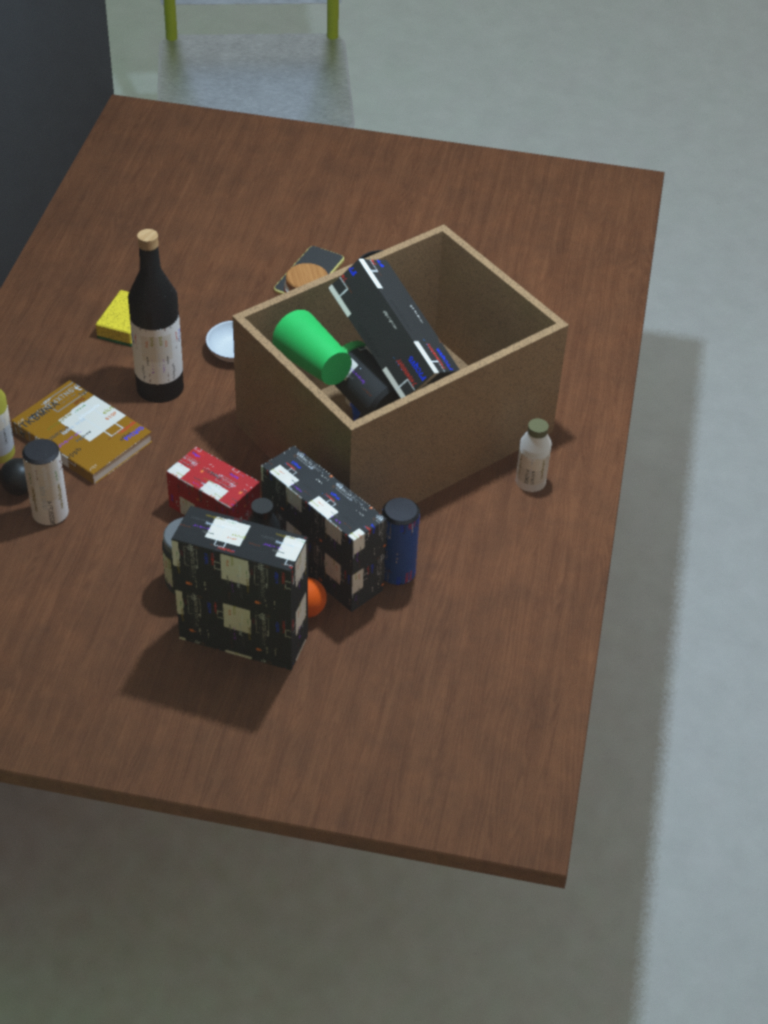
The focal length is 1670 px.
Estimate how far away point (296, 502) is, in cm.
232.9
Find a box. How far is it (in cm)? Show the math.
Location: (392, 326)
Edge pixels: (352, 266), (430, 383)
Apparent span = sqrt((430 - 352)^2 + (383 - 266)^2) = 141 px
Real span: about 21.3 cm
Depth = focal length * real span / apparent span = 1670 * 21.3 / 141 = 252.3 cm
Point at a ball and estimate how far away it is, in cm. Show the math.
Location: (14, 477)
Edge pixels: (9, 460), (15, 495)
Apparent span = sqrt((15 - 9)^2 + (495 - 460)^2) = 36 px
Real span: about 5.3 cm
Depth = focal length * real span / apparent span = 1670 * 5.3 / 36 = 245.9 cm
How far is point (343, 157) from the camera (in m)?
3.147
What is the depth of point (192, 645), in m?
2.317
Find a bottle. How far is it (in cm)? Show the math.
Location: (534, 457)
Edge pixels: (519, 453), (549, 457)
Apparent span = sqrt((549 - 519)^2 + (457 - 453)^2) = 30 px
Real span: about 4.5 cm
Depth = focal length * real span / apparent span = 1670 * 4.5 / 30 = 250.5 cm
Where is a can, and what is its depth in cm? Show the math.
Location: (401, 540)
Edge pixels: (386, 541), (417, 541)
Apparent span = 417 - 386 = 31 px
Real span: about 4.4 cm
Depth = focal length * real span / apparent span = 1670 * 4.4 / 31 = 237.0 cm
